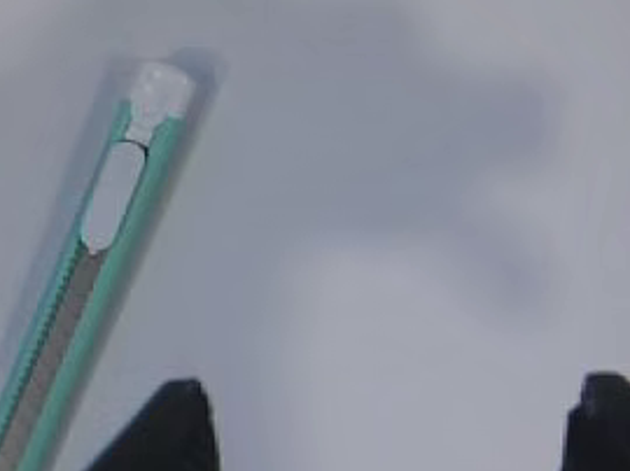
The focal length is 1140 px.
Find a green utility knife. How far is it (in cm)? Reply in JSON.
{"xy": [89, 278], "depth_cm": 29.1}
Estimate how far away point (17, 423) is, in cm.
29.0
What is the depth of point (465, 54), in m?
0.305
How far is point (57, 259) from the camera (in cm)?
30.0
